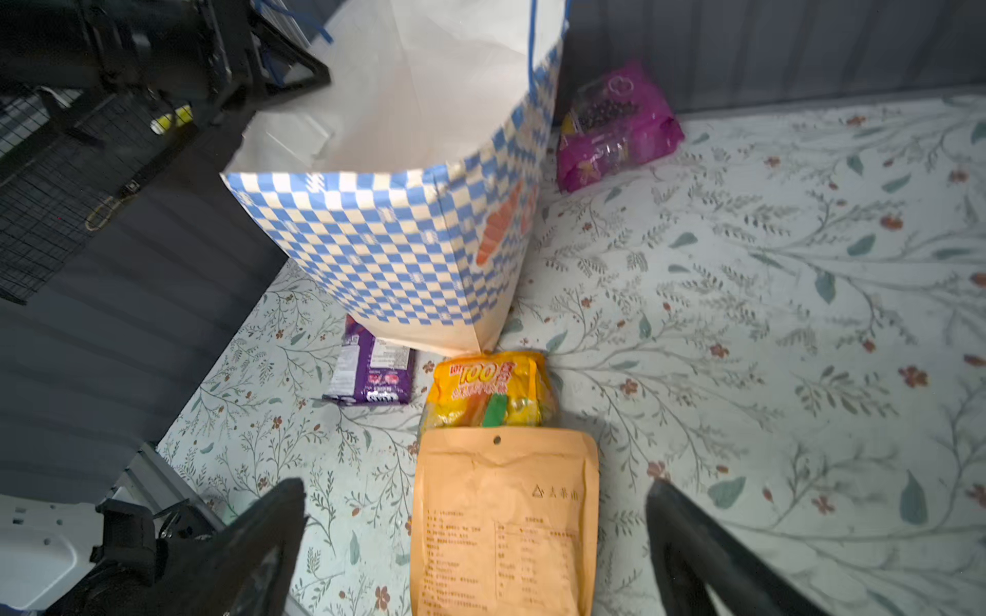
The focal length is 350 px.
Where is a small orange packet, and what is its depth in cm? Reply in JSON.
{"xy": [505, 527], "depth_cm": 28.4}
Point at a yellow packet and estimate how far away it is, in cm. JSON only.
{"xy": [488, 390], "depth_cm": 35.6}
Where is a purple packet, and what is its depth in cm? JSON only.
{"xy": [375, 364], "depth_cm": 45.4}
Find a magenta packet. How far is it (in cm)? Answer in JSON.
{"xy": [621, 129], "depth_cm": 45.7}
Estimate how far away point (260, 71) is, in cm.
24.9
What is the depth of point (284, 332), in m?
0.616
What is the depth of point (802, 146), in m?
0.411
